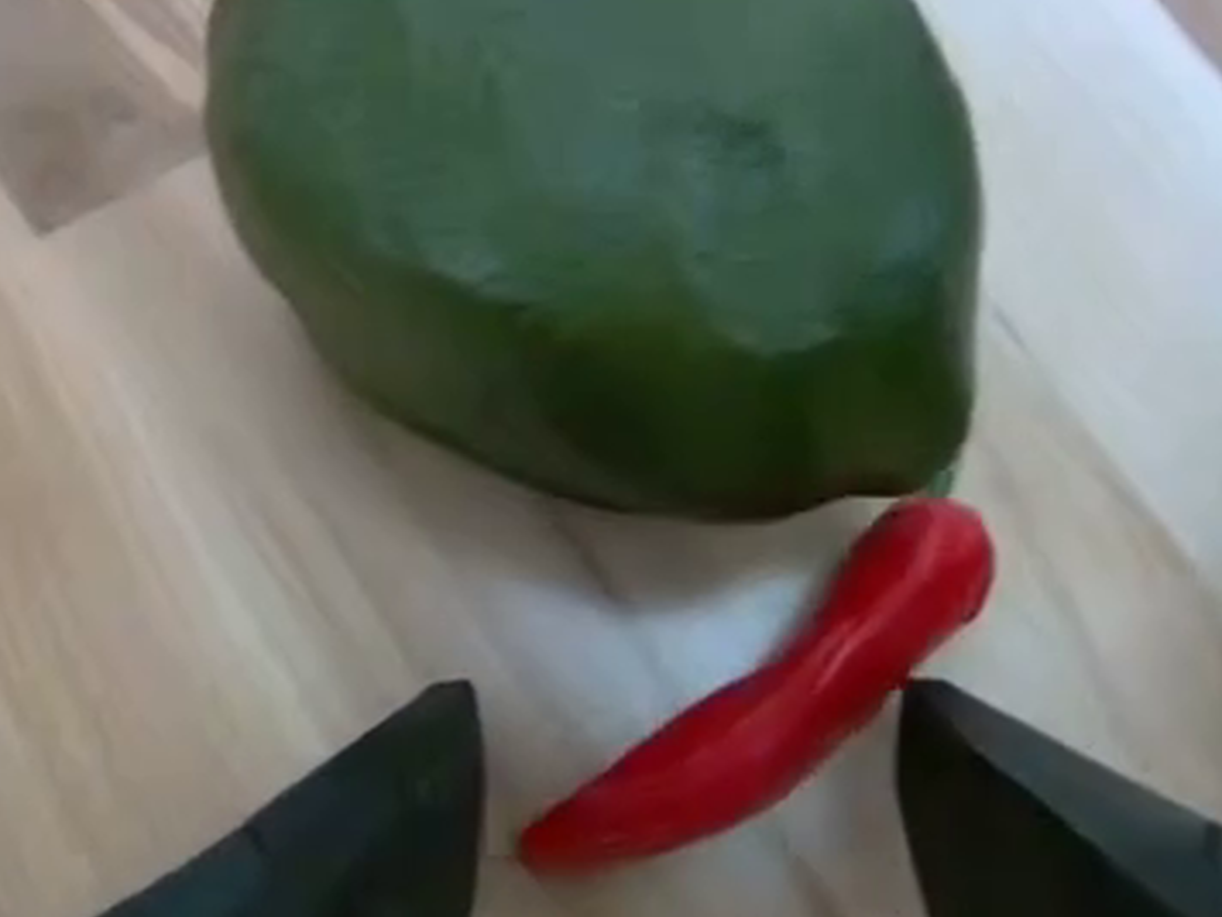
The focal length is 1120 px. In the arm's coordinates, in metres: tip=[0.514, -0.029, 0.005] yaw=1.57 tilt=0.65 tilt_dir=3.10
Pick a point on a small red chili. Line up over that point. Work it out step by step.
Small red chili: pixel (770, 719)
Where the gripper would land: (697, 734)
Gap right in the picture ≈ 0.005 m
Gap up in the picture ≈ 0.000 m
Picture right, in the arm's axes = (cos(yaw), sin(yaw)) = (cos(1.57), sin(1.57)) = (0.001, 1.000)
Picture up, in the arm's axes = (-sin(yaw), cos(yaw)) = (-1.000, 0.001)
Move = gap right × picture right + gap up × picture up = 0.005 × (0.001, 1.000) + 0.000 × (-1.000, 0.001) = (0.000, 0.005) m
Target = tip + move = (0.514, -0.029) + (0.000, 0.005) = (0.514, -0.024) m
Length of the move = √(0.000² + 0.005²) = 0.005 m
Lined up already (within 0.02 m)? 0.005 < 0.02, so yes
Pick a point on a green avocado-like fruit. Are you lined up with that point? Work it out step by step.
Green avocado-like fruit: pixel (605, 200)
Where the gripper would land: (697, 734)
Gap right in the picture ≈ -0.011 m
Gap up in the picture ≈ 0.032 m
Picture right, in the arm's axes = (cos(yaw), sin(yaw)) = (cos(1.57), sin(1.57)) = (0.001, 1.000)
Picture up, in the arm's axes = (-sin(yaw), cos(yaw)) = (-1.000, 0.001)
Move = gap right × picture right + gap up × picture up = -0.011 × (0.001, 1.000) + 0.032 × (-1.000, 0.001) = (-0.032, -0.011) m
Target = tip + move = (0.514, -0.029) + (-0.032, -0.011) = (0.482, -0.040) m
Length of the move = √((-0.032)² + (-0.011)²) = 0.034 m
Lined up (within 0.02 m)? 0.034 ≥ 0.02, so no
